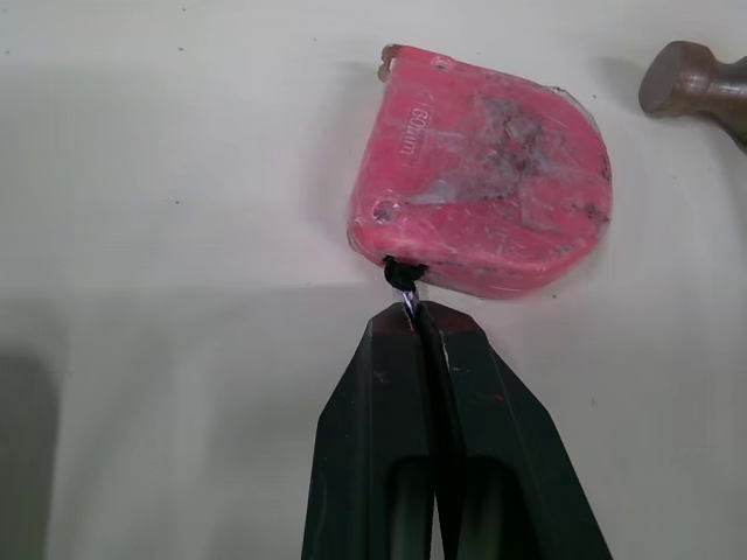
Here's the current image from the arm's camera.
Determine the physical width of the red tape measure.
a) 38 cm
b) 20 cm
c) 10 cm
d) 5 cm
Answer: d
